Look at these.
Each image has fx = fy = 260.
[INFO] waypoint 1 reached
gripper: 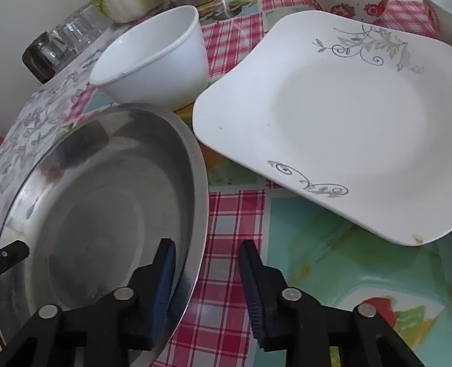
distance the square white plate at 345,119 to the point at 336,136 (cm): 1.5
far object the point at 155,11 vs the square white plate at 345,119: point at 155,11
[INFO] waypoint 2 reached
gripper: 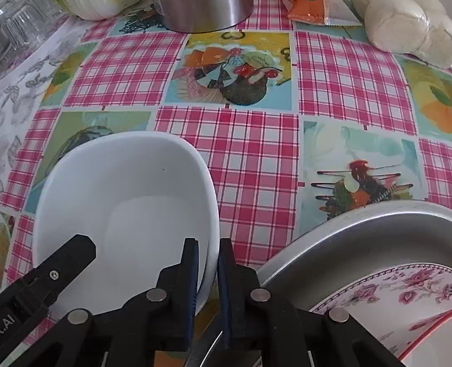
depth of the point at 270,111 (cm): 20.7
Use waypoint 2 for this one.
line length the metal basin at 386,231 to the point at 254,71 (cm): 18.0
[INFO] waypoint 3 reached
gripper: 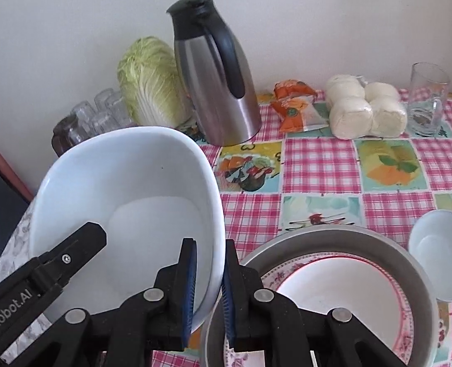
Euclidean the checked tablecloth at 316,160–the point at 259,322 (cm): 36.0
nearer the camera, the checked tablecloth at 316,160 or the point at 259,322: point at 259,322
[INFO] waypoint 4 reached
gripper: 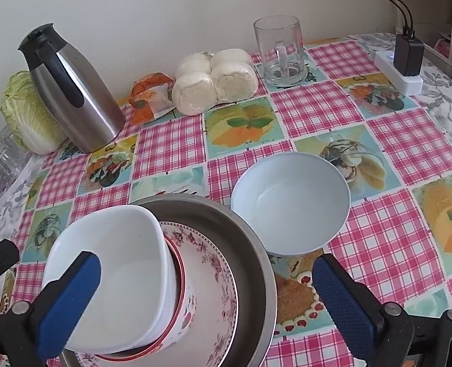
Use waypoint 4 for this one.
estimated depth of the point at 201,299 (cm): 21.4
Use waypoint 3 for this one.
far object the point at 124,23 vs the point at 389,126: point at 124,23
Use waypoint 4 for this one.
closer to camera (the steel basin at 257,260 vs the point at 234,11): steel basin at 257,260
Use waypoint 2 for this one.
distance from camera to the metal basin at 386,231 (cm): 11.4
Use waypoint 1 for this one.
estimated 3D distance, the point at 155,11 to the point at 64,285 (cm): 52.4
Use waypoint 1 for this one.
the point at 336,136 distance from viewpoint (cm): 14.3
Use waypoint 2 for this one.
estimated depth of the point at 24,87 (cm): 26.3
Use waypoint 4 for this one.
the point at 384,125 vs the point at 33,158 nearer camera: point at 384,125
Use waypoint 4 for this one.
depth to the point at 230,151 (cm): 36.3
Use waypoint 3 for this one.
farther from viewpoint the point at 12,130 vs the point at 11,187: point at 11,187
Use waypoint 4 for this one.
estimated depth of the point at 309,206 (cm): 25.2
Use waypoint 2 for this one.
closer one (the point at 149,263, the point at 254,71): point at 149,263
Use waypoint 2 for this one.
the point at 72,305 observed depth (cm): 12.1
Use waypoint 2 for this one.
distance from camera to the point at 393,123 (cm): 19.4
